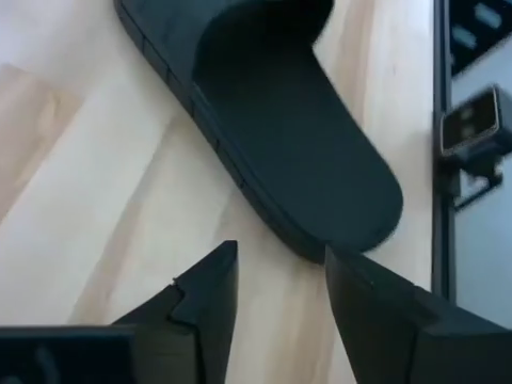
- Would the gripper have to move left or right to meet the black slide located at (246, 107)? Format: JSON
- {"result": "left"}
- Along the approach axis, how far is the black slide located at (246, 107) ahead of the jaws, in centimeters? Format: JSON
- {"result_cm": 10.5}
